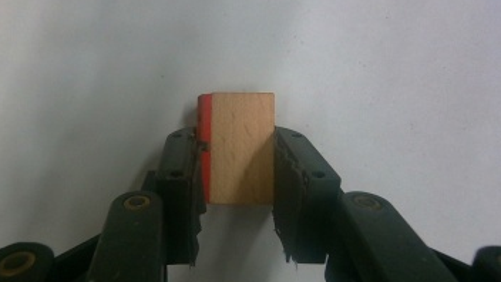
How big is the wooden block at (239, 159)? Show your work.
Real span: about 3.1 cm
Edges: (239, 202), (241, 93)
Span in pixels = sqrt((241 - 239)^2 + (202 - 93)^2) = 109 px
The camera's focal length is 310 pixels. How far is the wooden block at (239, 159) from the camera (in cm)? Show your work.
Depth = focal length * real span / span in pixels = 310 * 3.1 / 109 = 8.8 cm
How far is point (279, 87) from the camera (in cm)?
11.4
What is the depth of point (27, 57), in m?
0.117
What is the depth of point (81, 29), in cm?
11.8
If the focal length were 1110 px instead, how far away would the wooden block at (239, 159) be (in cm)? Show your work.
Depth = focal length * real span / span in pixels = 1110 * 3.1 / 109 = 31.6 cm
